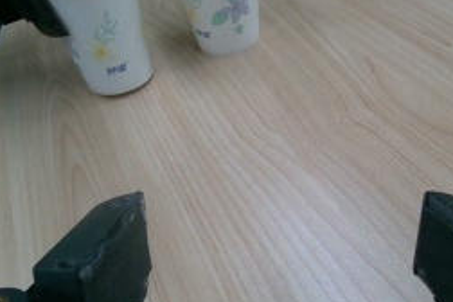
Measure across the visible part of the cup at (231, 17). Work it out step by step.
Real size ≈ 5.3 cm
Endpoints: (189, 17), (257, 17)
Size in the image = 257 - 189 = 68 px
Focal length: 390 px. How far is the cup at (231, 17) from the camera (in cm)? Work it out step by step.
Depth = focal length * real size / size in the image = 390 * 5.3 / 68 = 30.4 cm
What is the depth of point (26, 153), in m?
0.283
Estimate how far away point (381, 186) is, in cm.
22.2
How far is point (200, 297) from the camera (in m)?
0.197
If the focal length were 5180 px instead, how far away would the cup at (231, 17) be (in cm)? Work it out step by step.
Depth = focal length * real size / size in the image = 5180 * 5.3 / 68 = 403.7 cm
